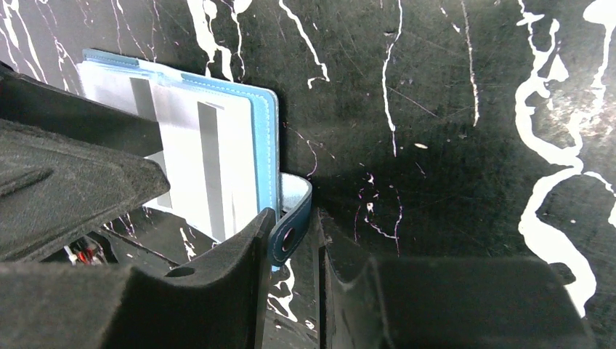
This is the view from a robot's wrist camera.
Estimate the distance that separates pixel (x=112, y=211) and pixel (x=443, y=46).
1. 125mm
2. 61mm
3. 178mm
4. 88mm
1. 125mm
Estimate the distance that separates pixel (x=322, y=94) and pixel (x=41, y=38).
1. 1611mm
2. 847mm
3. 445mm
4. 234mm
4. 234mm
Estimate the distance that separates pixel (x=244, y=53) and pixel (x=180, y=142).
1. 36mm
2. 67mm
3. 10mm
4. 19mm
2. 67mm
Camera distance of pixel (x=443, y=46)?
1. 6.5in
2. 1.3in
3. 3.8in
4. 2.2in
3. 3.8in
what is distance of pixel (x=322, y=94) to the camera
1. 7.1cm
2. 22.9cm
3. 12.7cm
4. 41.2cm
3. 12.7cm
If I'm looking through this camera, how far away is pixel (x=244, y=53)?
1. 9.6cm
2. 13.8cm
2. 13.8cm
